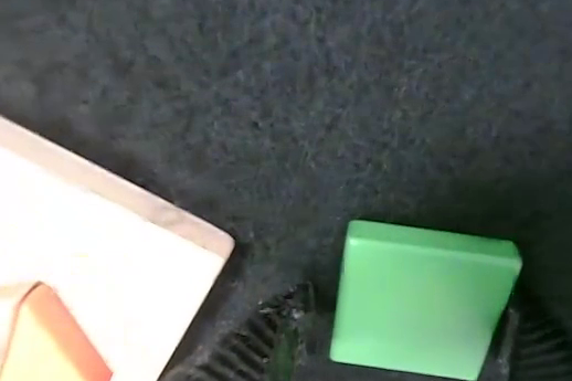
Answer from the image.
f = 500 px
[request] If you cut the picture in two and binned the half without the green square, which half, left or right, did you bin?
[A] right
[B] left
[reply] B
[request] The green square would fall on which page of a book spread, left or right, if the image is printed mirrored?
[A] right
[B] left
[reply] B
